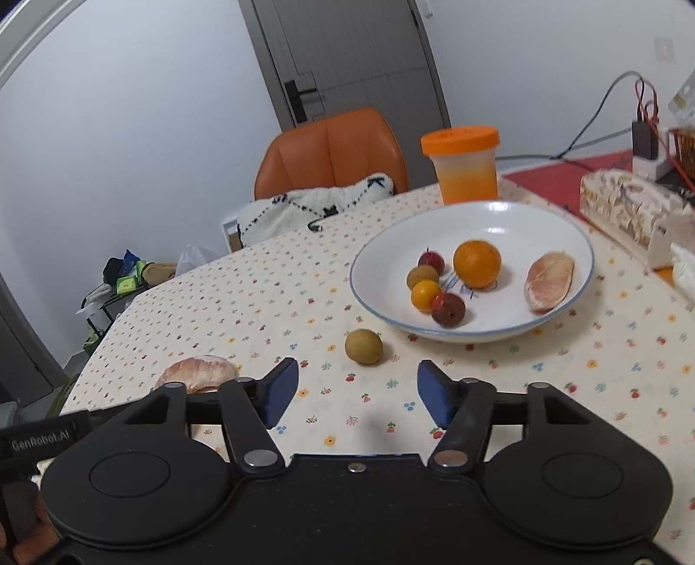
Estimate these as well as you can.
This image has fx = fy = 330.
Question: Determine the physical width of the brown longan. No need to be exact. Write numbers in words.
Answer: three centimetres

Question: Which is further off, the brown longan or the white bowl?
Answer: the white bowl

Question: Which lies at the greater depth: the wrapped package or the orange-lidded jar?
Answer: the orange-lidded jar

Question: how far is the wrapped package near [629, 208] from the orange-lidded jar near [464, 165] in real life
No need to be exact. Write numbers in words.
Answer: nineteen centimetres

